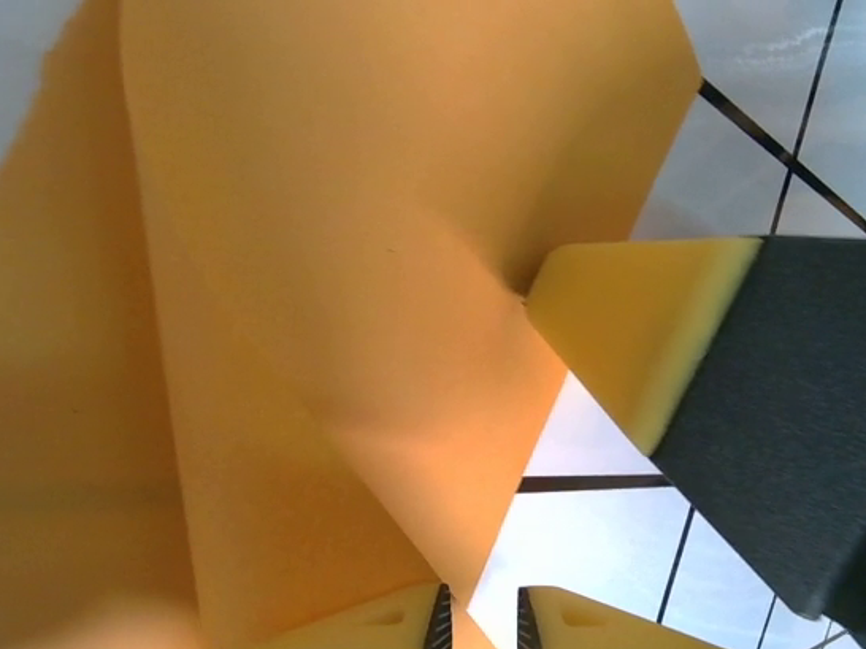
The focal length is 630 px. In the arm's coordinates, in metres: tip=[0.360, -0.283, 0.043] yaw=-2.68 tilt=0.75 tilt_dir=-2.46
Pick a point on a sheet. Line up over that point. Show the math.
Sheet: pixel (337, 286)
Spot straight below the gripper: (369, 530)
Error right in the image ≈ -0.003 m
Error up in the image ≈ 0.045 m
Image right, in the arm's axes = (cos(yaw), sin(yaw)) = (cos(-2.68), sin(-2.68)) = (-0.895, -0.445)
Image up, in the arm's axes = (-sin(yaw), cos(yaw)) = (0.445, -0.895)
Move = error right × image right + error up × image up = -0.003 × (-0.895, -0.445) + 0.045 × (0.445, -0.895) = (0.023, -0.039) m
Target = tip + move = (0.360, -0.283) + (0.023, -0.039) = (0.383, -0.322) m
Distance to move = √(0.023² + (-0.039)²) = 0.045 m
Lined up before moving (within 0.02 m)? 0.045 ≥ 0.02, so no
